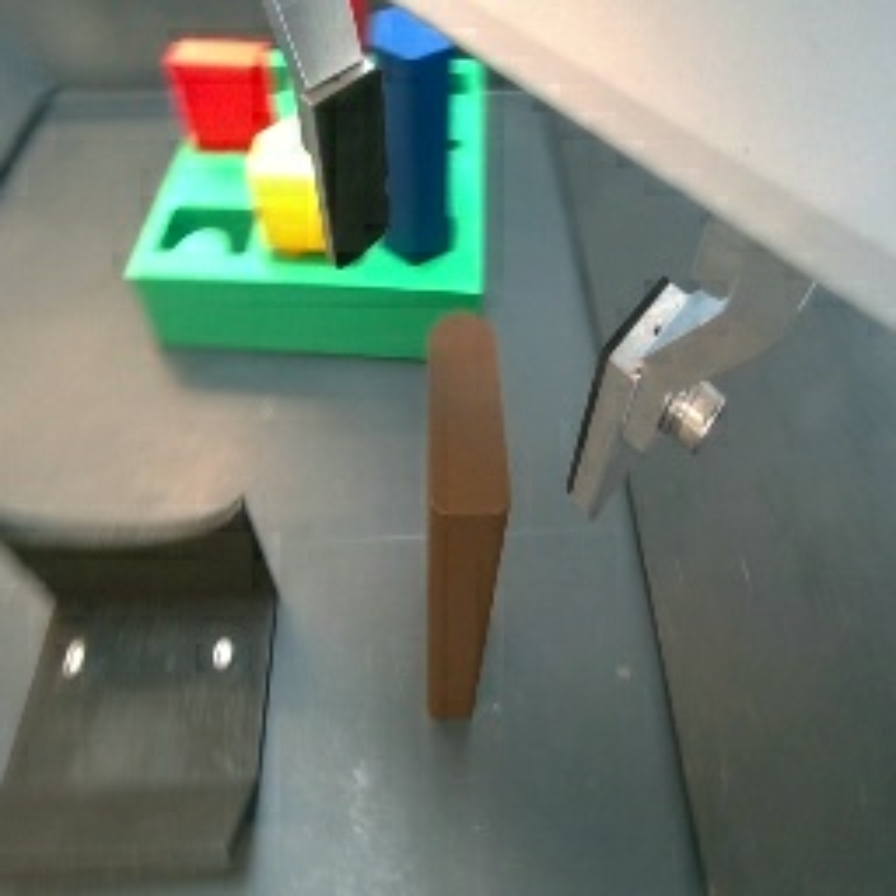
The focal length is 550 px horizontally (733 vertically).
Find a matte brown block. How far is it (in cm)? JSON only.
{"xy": [467, 449], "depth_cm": 16.7}
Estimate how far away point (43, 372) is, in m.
0.377
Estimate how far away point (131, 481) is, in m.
0.338
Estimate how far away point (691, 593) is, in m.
0.284
